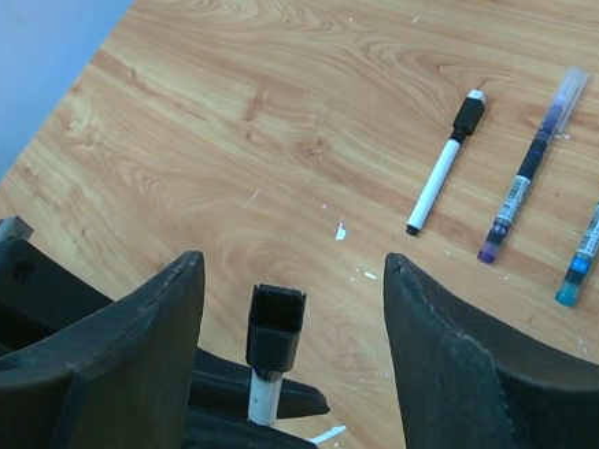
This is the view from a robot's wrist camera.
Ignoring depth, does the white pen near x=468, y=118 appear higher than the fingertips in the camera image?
Yes.
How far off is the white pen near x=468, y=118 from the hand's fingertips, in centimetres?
Around 25.6 centimeters, I'd say.
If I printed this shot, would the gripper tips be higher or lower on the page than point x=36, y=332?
In the shot, the gripper tips appear higher than point x=36, y=332.
